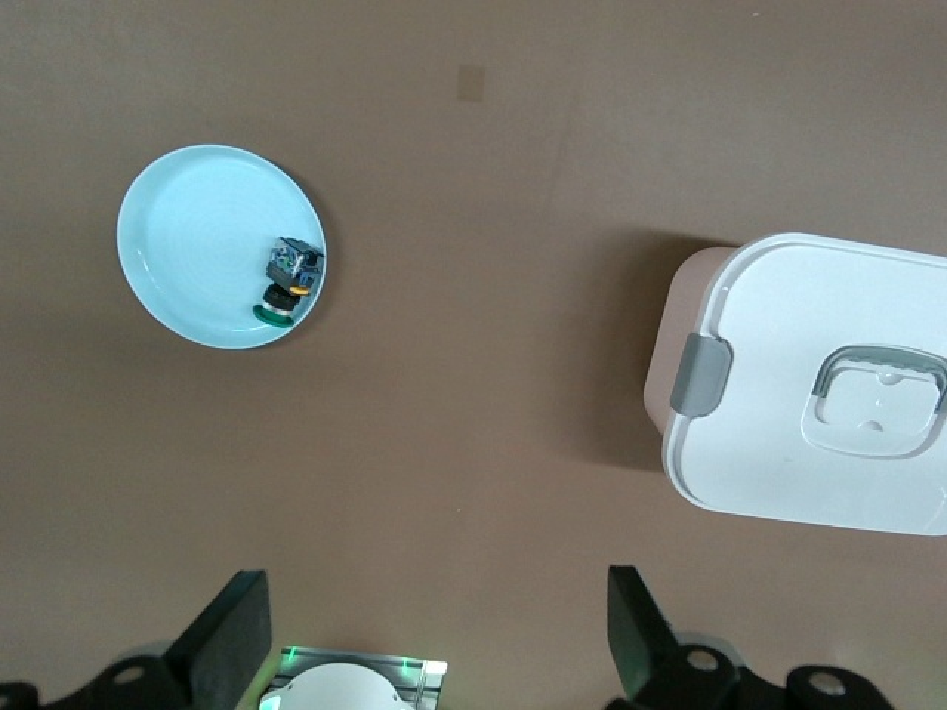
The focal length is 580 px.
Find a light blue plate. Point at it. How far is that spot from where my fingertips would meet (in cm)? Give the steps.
Where the fingertips would meet: pixel (442, 578), depth ≈ 16.4 cm
Light blue plate: pixel (204, 213), depth ≈ 52.5 cm
Ahead = object depth − fingertip depth = 52.5 − 16.4 = 36.1 cm
Right of the fingertips ≈ -24.1 cm
Down from the fingertips ≈ -19.9 cm
Total distance = √(ahead² + right² + down²) = √(36.1² + (-24.1)² + (-19.9)²) = 47.7 cm
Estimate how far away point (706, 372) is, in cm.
44.0
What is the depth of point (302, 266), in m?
0.51
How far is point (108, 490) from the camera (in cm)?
60.3
